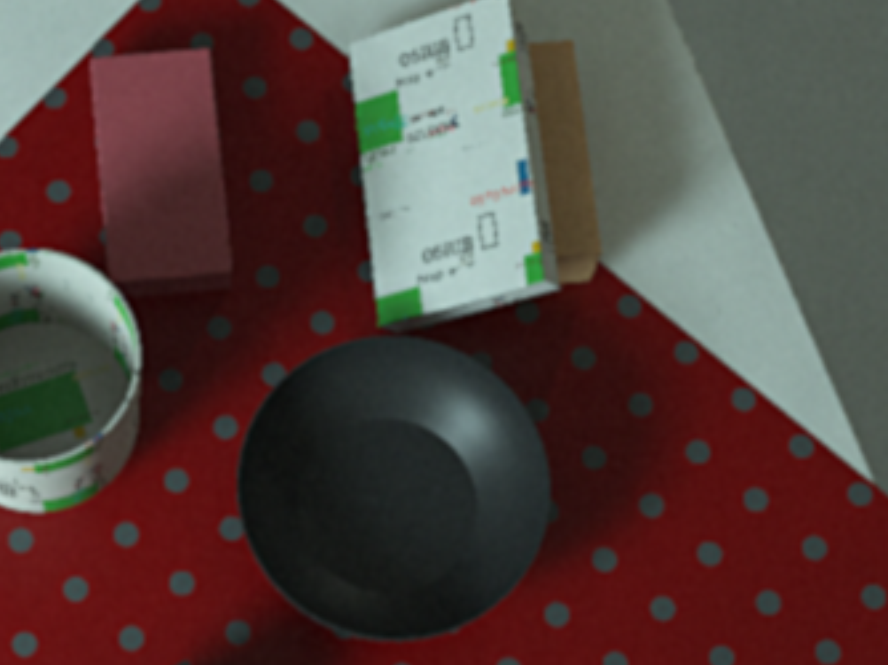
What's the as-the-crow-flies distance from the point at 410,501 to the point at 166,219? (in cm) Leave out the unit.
18
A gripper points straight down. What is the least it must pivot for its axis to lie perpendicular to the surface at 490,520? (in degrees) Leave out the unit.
35
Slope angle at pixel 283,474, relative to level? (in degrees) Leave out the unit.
37
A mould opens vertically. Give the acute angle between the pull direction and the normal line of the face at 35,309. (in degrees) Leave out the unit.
87
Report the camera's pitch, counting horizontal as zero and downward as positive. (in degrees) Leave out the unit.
71
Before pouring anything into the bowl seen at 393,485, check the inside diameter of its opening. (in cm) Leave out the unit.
14
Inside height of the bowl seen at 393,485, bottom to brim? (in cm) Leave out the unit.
4
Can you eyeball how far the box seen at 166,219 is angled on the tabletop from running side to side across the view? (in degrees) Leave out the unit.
83
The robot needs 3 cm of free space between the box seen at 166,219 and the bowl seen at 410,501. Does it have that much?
yes
